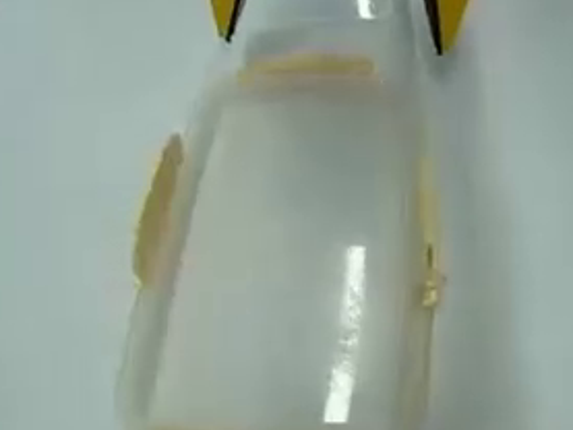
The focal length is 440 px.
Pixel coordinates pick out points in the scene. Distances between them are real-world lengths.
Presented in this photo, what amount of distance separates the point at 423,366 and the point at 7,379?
0.180 metres

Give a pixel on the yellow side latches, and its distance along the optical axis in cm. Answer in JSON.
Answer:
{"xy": [156, 205], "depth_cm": 18.9}

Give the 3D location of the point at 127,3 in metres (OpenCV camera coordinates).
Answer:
(-0.132, -0.177, 0.316)

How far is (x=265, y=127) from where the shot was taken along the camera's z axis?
0.680 feet

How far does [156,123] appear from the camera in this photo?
0.737ft

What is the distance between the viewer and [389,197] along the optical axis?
0.176 metres

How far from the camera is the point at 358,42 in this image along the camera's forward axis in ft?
0.765

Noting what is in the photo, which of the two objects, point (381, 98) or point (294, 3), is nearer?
point (381, 98)

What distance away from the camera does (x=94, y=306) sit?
0.568 ft

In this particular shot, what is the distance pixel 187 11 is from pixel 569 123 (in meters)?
0.254

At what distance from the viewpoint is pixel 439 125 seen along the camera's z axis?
7.59 inches

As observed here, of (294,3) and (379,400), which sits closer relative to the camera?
(379,400)

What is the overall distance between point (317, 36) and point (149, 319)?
0.179 meters

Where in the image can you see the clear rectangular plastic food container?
(284, 311)

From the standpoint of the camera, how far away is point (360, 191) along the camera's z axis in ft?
0.589

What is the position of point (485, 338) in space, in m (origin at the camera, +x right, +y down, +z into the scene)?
(0.070, 0.043, 0.140)

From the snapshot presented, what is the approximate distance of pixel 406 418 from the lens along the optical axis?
130mm

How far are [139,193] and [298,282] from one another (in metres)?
0.091

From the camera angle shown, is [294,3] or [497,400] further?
[294,3]
